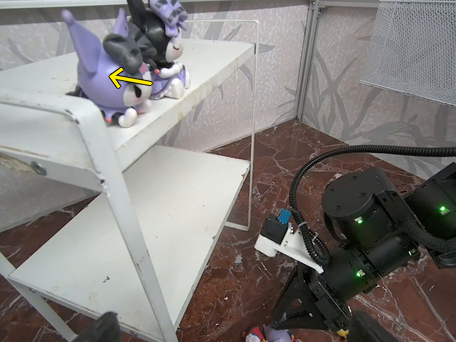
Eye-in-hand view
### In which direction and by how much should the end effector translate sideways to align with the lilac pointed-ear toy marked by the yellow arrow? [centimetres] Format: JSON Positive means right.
{"right_cm": -5.5}

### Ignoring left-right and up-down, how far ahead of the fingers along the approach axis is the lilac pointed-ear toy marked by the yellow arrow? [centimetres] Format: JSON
{"estimate_cm": 6.0}

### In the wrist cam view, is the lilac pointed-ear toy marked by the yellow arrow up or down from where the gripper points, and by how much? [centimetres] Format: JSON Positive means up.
{"up_cm": 8.3}

